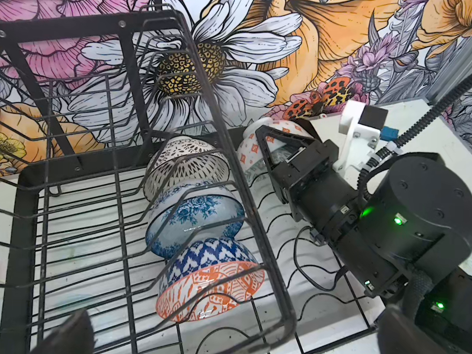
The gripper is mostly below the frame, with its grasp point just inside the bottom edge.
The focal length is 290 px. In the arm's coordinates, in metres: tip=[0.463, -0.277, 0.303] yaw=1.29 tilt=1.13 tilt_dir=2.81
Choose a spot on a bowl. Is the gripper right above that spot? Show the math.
Bowl: at (213, 259)
Going straight down, the gripper lands at: (222, 353)
Offset right in the image ≈ -0.001 m
Offset up in the image ≈ 0.085 m
Image right, in the arm's axes = (cos(yaw), sin(yaw)) = (cos(1.29), sin(1.29)) = (0.277, 0.961)
Image up, in the arm's axes = (-sin(yaw), cos(yaw)) = (-0.961, 0.277)
Move = offset right · image right + offset up · image up = -0.001 · (0.277, 0.961) + 0.085 · (-0.961, 0.277) = (-0.082, 0.023) m
Target = tip + move = (0.463, -0.277) + (-0.082, 0.023) = (0.381, -0.254) m
Distance to move = √((-0.082)² + 0.023²) = 0.085 m
Lined up (within 0.02 m)? 0.085 ≥ 0.02, so no
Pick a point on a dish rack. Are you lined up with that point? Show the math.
Dish rack: at (66, 207)
Going straight down, the gripper lands at: (222, 353)
Offset right in the image ≈ -0.206 m
Offset up in the image ≈ 0.192 m
Image right, in the arm's axes = (cos(yaw), sin(yaw)) = (cos(1.29), sin(1.29)) = (0.277, 0.961)
Image up, in the arm's axes = (-sin(yaw), cos(yaw)) = (-0.961, 0.277)
Move = offset right · image right + offset up · image up = -0.206 · (0.277, 0.961) + 0.192 · (-0.961, 0.277) = (-0.242, -0.145) m
Target = tip + move = (0.463, -0.277) + (-0.242, -0.145) = (0.221, -0.422) m
Distance to move = √((-0.242)² + (-0.145)²) = 0.282 m
Lined up (within 0.02 m)? 0.282 ≥ 0.02, so no
